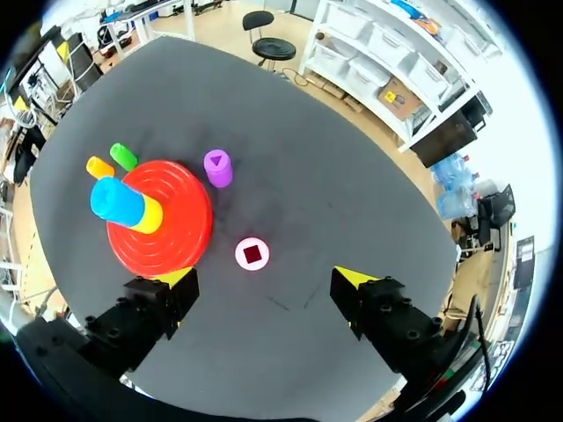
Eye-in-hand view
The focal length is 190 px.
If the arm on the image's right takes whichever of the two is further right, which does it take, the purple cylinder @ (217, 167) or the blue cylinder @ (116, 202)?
the purple cylinder
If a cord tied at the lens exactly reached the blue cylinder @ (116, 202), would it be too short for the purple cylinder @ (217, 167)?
yes
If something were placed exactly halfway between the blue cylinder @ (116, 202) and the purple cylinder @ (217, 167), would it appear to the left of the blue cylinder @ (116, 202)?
no
